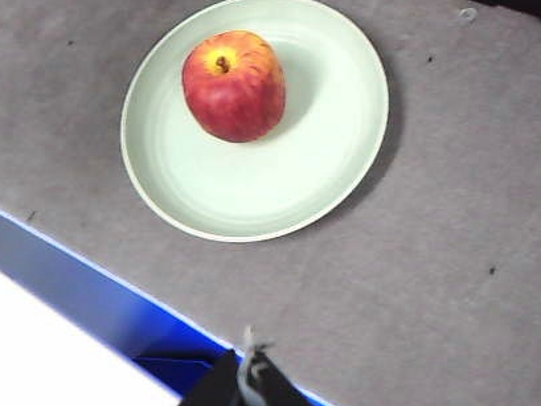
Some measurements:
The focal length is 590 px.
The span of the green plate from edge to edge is 199 mm.
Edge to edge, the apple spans 69 mm.
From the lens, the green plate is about 445 mm away.
